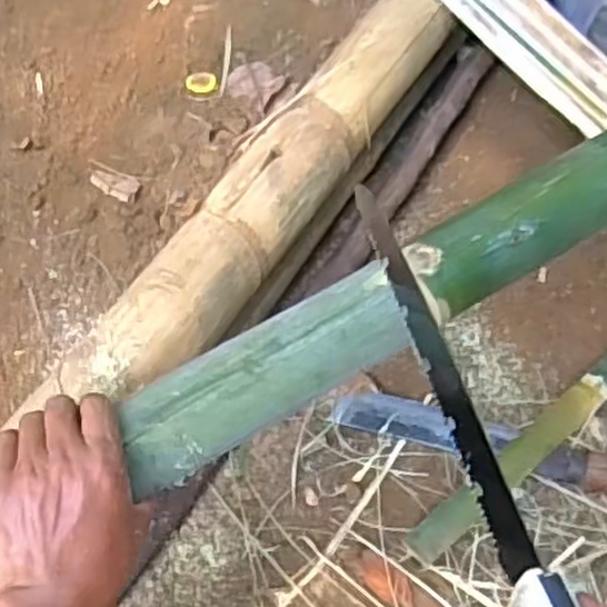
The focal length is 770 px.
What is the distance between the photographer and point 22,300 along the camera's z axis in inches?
24.54

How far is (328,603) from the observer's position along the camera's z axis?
629mm

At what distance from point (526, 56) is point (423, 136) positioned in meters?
0.13

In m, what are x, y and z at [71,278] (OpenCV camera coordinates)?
(-0.190, -0.020, 0.629)

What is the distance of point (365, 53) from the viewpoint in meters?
0.76

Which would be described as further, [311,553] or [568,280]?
[568,280]

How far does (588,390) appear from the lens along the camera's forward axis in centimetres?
71.8

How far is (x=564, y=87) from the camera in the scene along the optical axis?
31.85 inches

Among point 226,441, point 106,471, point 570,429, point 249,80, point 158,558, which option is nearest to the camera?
point 106,471

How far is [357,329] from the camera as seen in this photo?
1.638 feet

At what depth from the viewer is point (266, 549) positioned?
652 mm

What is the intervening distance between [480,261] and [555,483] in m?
0.26

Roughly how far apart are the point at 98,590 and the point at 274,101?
1.630 ft

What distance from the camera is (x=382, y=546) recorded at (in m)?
0.66

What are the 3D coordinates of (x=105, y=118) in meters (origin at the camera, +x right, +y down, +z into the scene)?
(-0.183, -0.169, 0.726)

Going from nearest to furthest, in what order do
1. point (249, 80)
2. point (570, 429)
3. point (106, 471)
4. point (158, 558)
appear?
1. point (106, 471)
2. point (158, 558)
3. point (570, 429)
4. point (249, 80)

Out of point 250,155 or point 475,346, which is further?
point 475,346

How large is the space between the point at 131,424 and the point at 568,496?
0.42 m

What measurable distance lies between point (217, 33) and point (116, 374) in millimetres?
403

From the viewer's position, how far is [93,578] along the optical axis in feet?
1.31

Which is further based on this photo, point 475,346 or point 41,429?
point 475,346

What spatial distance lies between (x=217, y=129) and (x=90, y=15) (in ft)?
0.71

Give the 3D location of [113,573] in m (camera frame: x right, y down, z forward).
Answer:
(-0.105, 0.149, 0.411)
